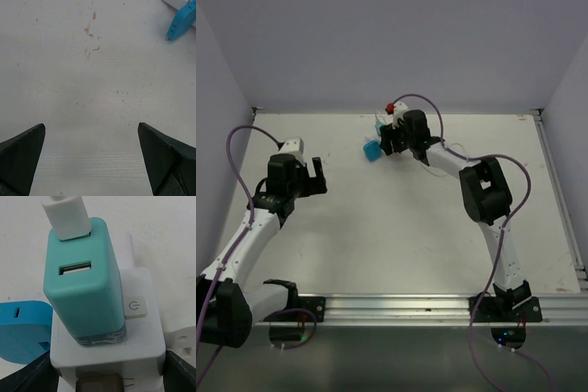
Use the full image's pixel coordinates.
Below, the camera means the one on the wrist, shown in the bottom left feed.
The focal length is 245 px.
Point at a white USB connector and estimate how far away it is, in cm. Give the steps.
Position in the image: (65, 205)
Opposite edges: (45, 211), (81, 199)
Span in the image = sqrt((81 - 45)**2 + (211 - 199)**2) = 38 px
True span ~ 1.4 cm
Depth = focal length * true span / span in the image = 245 * 1.4 / 38 = 9.0 cm
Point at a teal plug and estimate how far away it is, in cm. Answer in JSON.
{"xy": [85, 280], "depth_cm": 8.8}
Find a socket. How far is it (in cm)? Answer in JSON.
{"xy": [142, 338], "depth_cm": 12.2}
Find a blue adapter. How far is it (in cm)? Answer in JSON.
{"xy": [12, 329], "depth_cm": 14.4}
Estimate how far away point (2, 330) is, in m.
0.144
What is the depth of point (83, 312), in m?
0.098
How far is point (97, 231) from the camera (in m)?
0.099
